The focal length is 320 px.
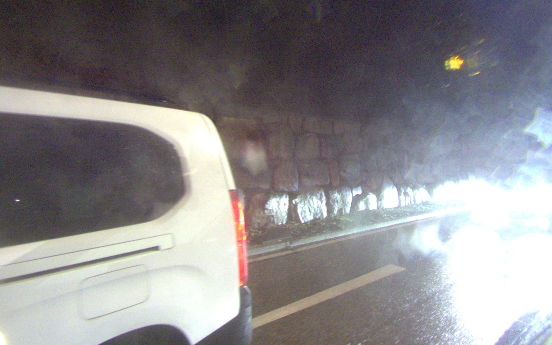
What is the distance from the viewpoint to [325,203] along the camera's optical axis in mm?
8040

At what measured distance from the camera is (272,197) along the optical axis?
6862 mm

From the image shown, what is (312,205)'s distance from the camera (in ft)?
25.3

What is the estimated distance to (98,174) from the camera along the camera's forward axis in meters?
1.41

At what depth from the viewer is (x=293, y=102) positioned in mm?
12953

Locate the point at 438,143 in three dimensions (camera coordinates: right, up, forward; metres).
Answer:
(6.42, 1.10, 12.80)

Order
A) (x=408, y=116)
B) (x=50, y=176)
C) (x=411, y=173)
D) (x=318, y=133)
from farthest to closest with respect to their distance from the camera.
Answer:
(x=408, y=116)
(x=411, y=173)
(x=318, y=133)
(x=50, y=176)

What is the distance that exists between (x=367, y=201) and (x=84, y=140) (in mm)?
8600

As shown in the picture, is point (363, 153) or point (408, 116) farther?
point (408, 116)

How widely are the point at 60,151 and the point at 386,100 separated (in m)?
22.3

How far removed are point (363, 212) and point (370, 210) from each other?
333 mm

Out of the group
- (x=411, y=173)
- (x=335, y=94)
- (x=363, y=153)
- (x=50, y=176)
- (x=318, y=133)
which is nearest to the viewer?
(x=50, y=176)

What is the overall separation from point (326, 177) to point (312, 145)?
89 centimetres

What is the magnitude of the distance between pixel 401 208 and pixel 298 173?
406 cm

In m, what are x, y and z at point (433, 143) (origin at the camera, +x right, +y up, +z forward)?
(6.01, 1.06, 12.36)

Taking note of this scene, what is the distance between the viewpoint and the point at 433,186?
12162 mm

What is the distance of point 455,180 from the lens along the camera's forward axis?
13274mm

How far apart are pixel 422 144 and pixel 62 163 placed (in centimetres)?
1237

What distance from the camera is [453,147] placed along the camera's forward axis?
13.5 meters

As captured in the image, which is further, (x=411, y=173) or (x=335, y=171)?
(x=411, y=173)

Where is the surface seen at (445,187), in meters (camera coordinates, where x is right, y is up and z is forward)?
(6.63, -0.56, 12.69)

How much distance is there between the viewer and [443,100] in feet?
78.1

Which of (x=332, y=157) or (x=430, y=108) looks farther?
(x=430, y=108)
